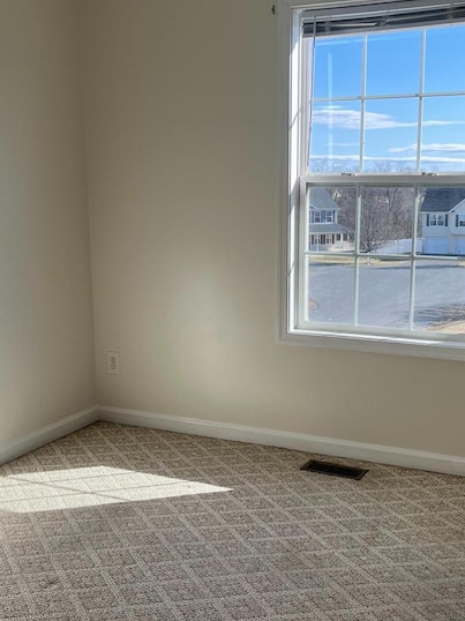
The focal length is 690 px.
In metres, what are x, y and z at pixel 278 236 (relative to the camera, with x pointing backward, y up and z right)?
(-3.57, 0.39, 0.24)

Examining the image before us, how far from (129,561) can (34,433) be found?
4.52 feet

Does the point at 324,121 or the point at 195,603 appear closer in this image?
the point at 195,603

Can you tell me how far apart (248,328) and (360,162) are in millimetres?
1056

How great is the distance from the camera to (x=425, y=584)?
2.44m

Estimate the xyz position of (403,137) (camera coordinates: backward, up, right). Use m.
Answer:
(-3.31, 0.84, 0.83)

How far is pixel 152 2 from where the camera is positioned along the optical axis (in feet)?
12.1

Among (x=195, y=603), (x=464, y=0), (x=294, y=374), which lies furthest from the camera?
(x=294, y=374)

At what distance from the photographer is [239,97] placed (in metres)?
3.55

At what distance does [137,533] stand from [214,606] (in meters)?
0.61

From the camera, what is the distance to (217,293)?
3791mm

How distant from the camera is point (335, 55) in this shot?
134 inches

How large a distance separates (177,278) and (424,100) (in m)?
1.61

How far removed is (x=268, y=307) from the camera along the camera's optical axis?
144 inches

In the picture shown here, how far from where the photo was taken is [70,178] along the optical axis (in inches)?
155

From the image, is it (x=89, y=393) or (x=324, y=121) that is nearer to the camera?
(x=324, y=121)

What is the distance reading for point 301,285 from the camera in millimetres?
3648

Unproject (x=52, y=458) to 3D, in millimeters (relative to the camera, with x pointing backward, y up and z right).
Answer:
(-3677, -771, -933)

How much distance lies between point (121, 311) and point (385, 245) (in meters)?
1.61

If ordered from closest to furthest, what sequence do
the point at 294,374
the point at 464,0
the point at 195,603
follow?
1. the point at 195,603
2. the point at 464,0
3. the point at 294,374

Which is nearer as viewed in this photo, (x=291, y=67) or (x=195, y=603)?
(x=195, y=603)

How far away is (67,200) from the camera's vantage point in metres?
3.93

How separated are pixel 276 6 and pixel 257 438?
224 cm
